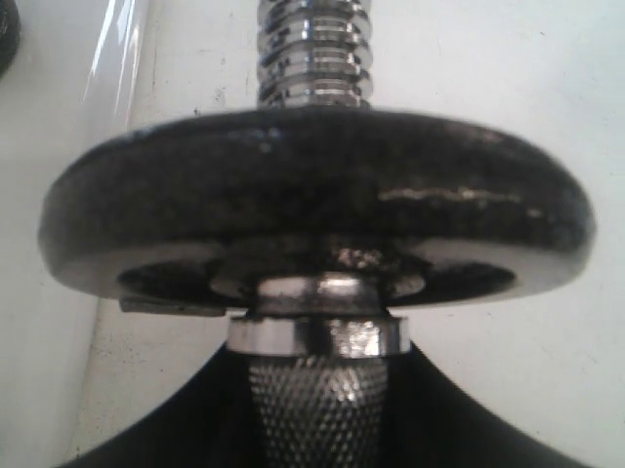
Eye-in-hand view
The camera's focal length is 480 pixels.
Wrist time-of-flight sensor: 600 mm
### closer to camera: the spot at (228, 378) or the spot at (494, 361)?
The spot at (228, 378)

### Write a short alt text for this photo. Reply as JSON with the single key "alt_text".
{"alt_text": "Close-up of a metal bar with a ridged end and a textured grip, fitted with a dark round disc, above a pale surface."}

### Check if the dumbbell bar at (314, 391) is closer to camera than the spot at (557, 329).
Yes

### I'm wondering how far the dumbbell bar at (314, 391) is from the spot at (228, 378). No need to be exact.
~2 cm

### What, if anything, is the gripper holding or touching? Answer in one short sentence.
It seems to be holding the metal bar by its textured grip, at the bottom of the photo.

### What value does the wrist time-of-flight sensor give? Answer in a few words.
600 mm

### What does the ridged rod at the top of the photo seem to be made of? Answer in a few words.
Shiny metal

